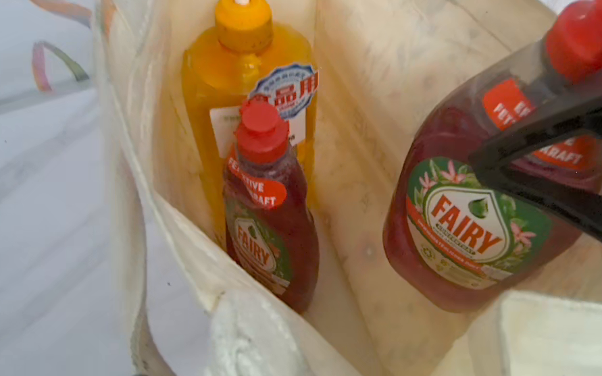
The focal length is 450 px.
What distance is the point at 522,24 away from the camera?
0.698 ft

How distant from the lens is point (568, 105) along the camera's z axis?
0.123m

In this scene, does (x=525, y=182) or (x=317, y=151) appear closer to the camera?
(x=525, y=182)

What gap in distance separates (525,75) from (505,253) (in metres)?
0.088

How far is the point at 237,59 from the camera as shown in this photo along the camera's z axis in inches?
11.41

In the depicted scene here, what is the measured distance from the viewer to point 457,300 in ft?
0.834

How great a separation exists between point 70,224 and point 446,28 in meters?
0.388

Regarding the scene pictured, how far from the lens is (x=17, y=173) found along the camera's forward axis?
508 mm

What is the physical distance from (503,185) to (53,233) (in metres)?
0.426

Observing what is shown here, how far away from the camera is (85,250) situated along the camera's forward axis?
0.460m

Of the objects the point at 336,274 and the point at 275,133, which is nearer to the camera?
the point at 275,133

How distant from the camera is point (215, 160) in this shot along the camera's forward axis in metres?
0.341

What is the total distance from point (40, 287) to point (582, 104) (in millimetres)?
450

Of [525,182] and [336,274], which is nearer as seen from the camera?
[525,182]

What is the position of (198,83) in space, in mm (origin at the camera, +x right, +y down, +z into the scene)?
(-62, -63, 299)

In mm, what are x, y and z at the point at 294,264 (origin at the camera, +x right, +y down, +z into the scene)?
(-2, 49, 334)

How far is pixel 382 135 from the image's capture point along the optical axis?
32.4 centimetres
